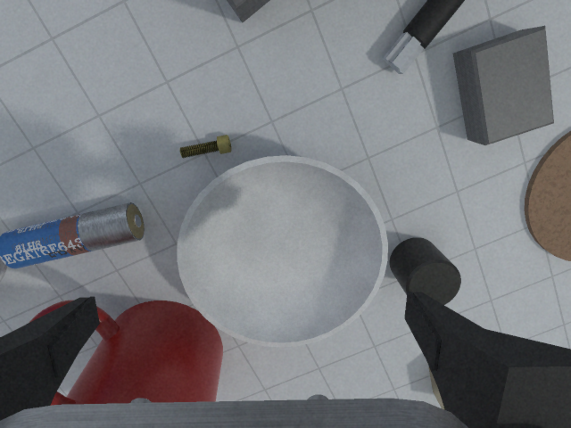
Estimate depth: the bolt located at <208, 147>. Use inches. Answer: approx. 8.0 inches
Estimate depth: the block located at <505, 86>. Use inches. Answer: approx. 7.3 inches
Estimate depth: the battery located at <71, 235>. Use inches. Answer: approx. 7.9 inches
Estimate depth: the plug located at <420, 33>. Use inches. Answer: approx. 7.2 inches
Estimate depth: the mug located at <149, 357>. Use inches. Answer: approx. 7.6 inches
